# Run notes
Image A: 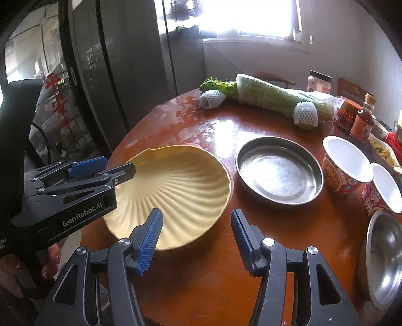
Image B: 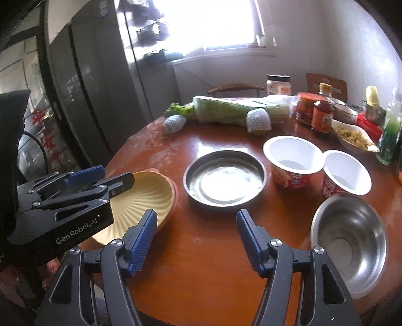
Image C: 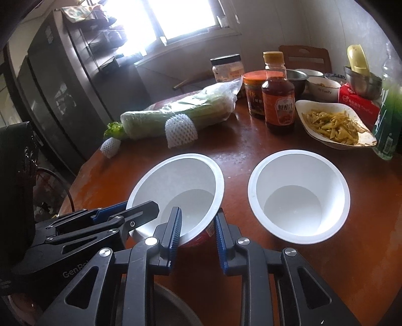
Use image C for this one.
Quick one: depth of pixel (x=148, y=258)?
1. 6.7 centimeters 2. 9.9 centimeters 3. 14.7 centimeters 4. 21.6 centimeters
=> 1.
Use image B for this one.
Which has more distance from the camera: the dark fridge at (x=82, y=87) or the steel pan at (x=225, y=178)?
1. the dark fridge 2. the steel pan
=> 1.
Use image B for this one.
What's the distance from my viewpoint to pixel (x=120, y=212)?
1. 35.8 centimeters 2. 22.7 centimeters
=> 2.
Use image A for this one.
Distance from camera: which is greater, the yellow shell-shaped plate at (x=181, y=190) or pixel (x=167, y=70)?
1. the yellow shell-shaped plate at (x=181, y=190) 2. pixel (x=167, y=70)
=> 2.
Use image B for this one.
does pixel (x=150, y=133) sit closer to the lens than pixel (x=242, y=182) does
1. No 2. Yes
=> 1.
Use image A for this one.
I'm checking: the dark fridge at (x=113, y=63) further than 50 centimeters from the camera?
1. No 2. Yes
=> 2.
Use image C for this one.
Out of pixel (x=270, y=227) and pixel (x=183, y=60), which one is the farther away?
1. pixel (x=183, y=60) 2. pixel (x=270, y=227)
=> 1.
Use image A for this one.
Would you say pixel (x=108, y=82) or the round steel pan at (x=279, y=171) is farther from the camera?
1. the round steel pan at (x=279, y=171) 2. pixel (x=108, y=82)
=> 2.
